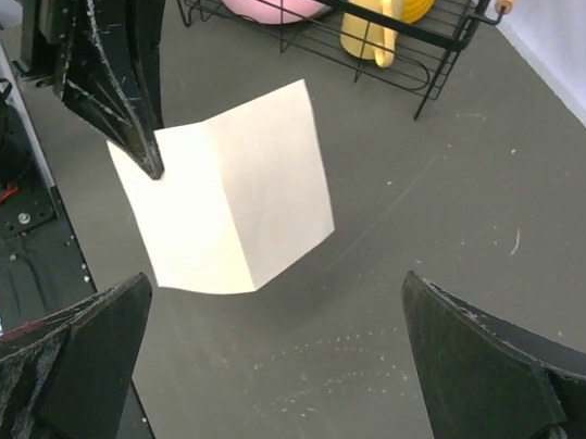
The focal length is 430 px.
1. So which is further, the spot at [501, 297] or the spot at [318, 97]? Reply in plain English.
The spot at [318, 97] is further away.
2. Next, the distance between the spot at [318, 97] and the spot at [491, 170]. Reply in plain English.
Close to 10.5 inches.
3. what is distance of the spot at [447, 184] to the camera
Reply in plain English.
22.9 inches from the camera.
4. Depth reading at the spot at [576, 53]? Reply in plain English.
Roughly 24.3 inches.
5. Is the distance from the camera to the spot at [28, 429] greater than the distance to the spot at [262, 308]?
Nope.
